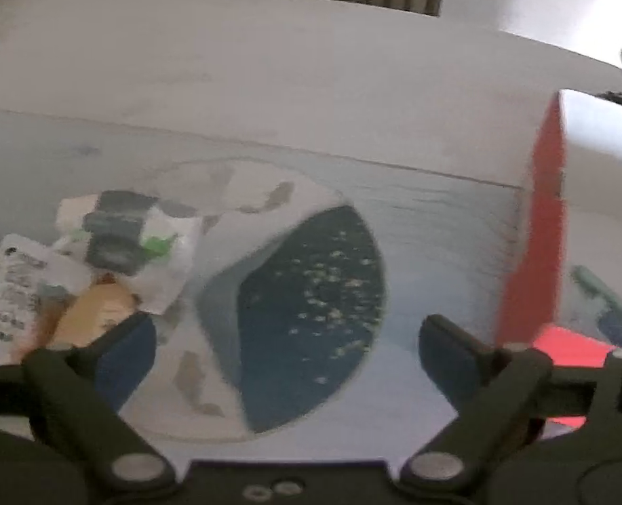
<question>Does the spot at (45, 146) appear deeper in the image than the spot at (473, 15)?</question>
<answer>No.</answer>
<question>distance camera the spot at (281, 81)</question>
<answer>~51.0 centimetres.</answer>
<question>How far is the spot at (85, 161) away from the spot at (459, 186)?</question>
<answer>~34.2 centimetres.</answer>
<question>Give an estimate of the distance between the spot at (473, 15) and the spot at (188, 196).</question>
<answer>~110.1 centimetres.</answer>
